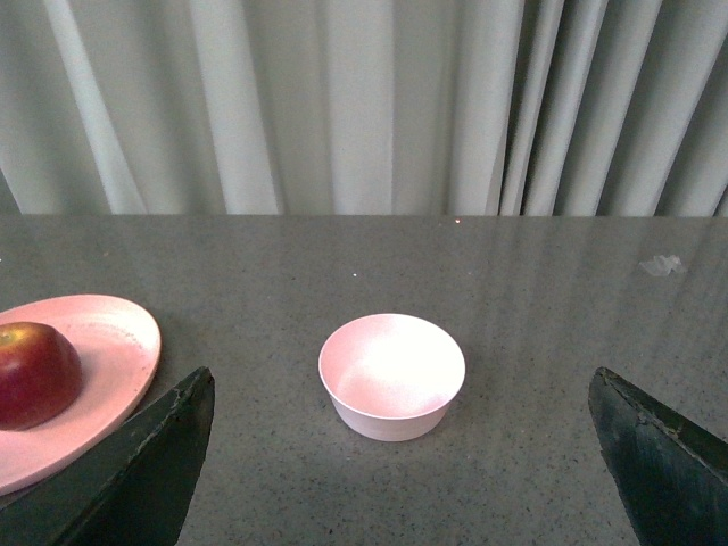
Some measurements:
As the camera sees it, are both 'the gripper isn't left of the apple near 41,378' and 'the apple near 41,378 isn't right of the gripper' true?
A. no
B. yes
B
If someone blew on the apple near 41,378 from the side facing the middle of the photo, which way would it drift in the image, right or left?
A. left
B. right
A
